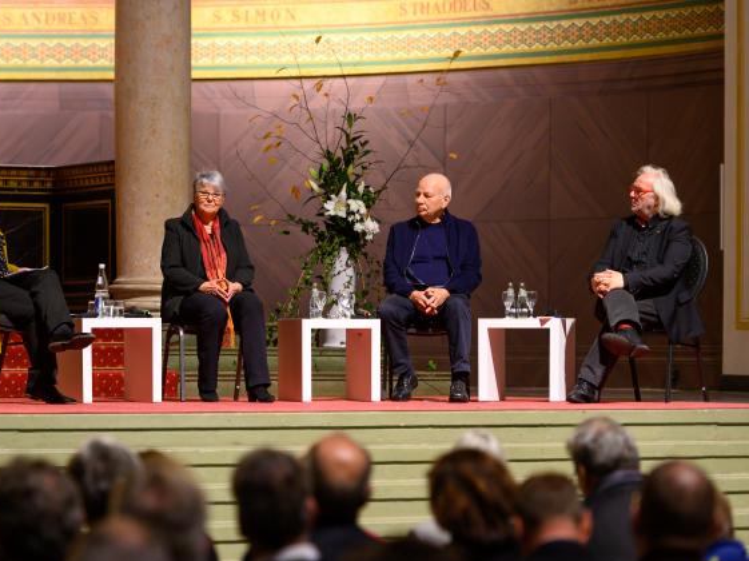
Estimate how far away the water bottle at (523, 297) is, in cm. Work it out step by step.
Edges: (523, 281), (522, 317)
Real size ~ 19.2 cm
Size in pixels = sqrt((523 - 522)**2 + (317 - 281)**2) = 36 px
Focal length ~ 2550 px
Distance from the camera = focal length * real size / size in pixels = 2550 * 19.2 / 36 = 1360.0 cm
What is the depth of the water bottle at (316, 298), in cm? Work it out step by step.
Edges: (318, 284), (312, 318)
Real size ~ 18.7 cm
Size in pixels = sqrt((318 - 312)**2 + (318 - 284)**2) = 35 px
Distance from the camera = focal length * real size / size in pixels = 2550 * 18.7 / 35 = 1362.4 cm
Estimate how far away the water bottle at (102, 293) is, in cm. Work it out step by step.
Edges: (101, 262), (101, 317)
Real size ~ 28.2 cm
Size in pixels = 317 - 262 = 55 px
Distance from the camera = focal length * real size / size in pixels = 2550 * 28.2 / 55 = 1307.5 cm
